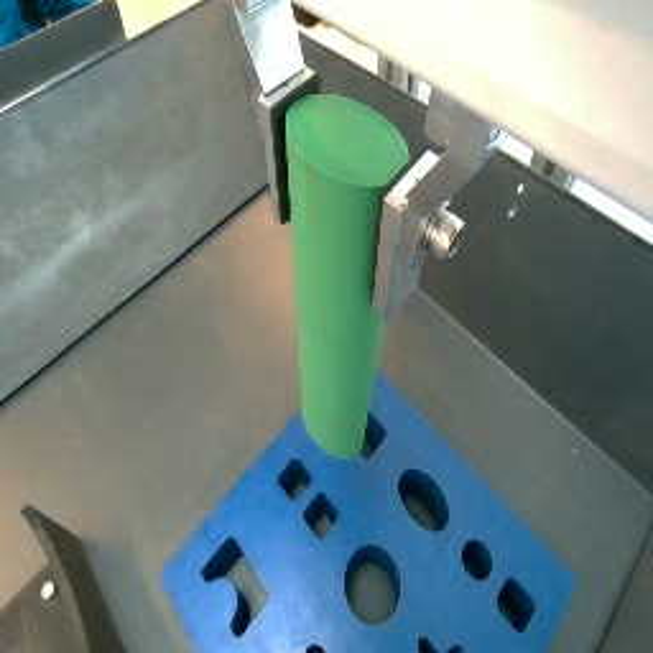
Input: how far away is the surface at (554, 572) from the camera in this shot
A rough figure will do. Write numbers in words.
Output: Three hundred millimetres.
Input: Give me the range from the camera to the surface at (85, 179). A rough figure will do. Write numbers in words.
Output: Four hundred ninety-two millimetres.
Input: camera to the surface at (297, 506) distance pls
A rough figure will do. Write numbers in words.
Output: Three hundred thirty-five millimetres.
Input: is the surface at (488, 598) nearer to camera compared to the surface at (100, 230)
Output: Yes.
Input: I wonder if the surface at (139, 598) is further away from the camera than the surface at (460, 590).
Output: Yes.
